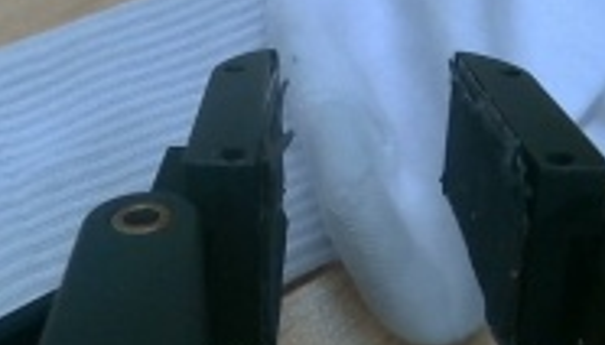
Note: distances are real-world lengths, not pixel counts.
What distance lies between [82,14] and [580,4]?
4.11 inches

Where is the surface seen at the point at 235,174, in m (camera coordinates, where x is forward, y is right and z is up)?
(0.077, -0.007, 0.000)

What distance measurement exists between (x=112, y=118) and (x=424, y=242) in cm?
6.6

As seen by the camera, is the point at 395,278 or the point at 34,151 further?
the point at 34,151

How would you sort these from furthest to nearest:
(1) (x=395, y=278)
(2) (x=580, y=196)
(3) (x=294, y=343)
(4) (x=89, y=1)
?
1. (4) (x=89, y=1)
2. (3) (x=294, y=343)
3. (1) (x=395, y=278)
4. (2) (x=580, y=196)

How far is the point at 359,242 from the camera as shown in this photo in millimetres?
107

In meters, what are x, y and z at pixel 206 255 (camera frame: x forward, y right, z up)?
(0.080, -0.011, -0.009)

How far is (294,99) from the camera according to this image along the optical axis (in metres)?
0.122

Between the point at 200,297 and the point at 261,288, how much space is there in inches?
0.68

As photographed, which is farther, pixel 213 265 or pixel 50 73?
pixel 50 73

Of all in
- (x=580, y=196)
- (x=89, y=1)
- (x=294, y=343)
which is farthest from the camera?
(x=89, y=1)

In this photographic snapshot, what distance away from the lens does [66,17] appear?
0.154m

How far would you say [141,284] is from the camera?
0.217 ft

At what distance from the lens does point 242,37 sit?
5.69 inches

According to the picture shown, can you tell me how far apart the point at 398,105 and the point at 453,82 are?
0.019m

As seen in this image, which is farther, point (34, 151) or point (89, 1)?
point (89, 1)

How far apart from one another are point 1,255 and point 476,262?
0.268 ft

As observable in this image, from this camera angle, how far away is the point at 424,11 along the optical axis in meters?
0.126

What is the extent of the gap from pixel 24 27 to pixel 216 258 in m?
0.098

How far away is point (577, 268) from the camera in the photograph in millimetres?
80

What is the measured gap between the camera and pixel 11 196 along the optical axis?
0.131 metres

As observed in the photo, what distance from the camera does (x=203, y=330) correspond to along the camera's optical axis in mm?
65

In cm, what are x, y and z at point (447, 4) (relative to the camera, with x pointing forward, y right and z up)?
(12.3, 2.6, 3.0)
